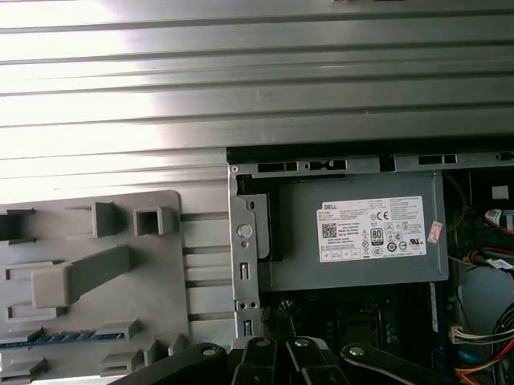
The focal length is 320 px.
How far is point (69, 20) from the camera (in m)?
0.386
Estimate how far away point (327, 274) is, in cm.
22.5
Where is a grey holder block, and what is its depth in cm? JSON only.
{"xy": [118, 364], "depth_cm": 34.3}
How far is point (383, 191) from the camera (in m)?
0.227
